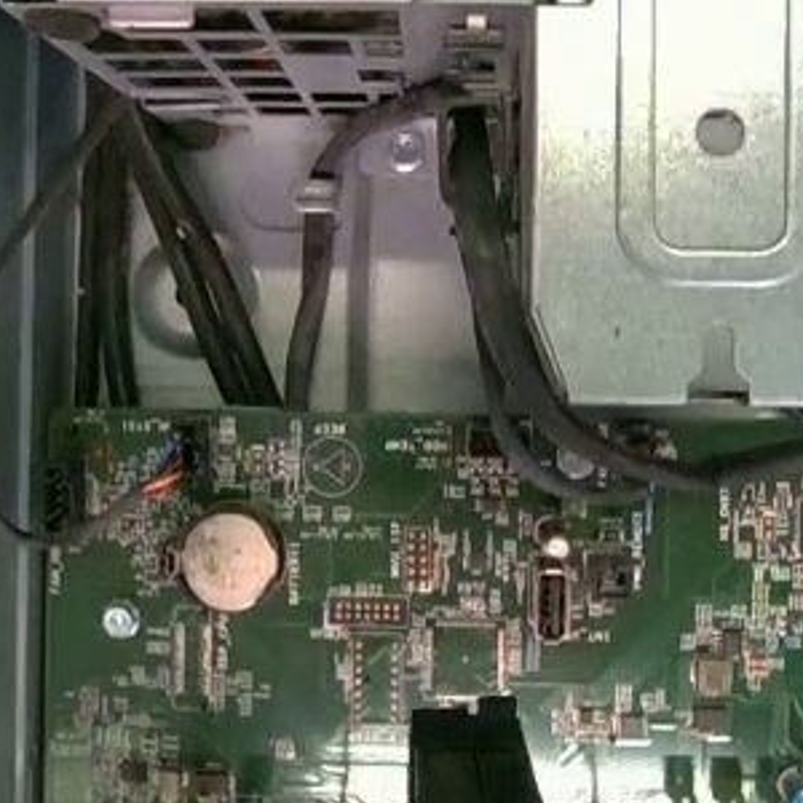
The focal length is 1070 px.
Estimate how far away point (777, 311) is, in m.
0.138
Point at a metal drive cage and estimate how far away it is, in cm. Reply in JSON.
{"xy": [705, 113], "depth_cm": 13.8}
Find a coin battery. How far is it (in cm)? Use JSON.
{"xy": [231, 560], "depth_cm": 21.6}
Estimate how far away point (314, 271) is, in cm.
23.6
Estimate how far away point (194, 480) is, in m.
0.210
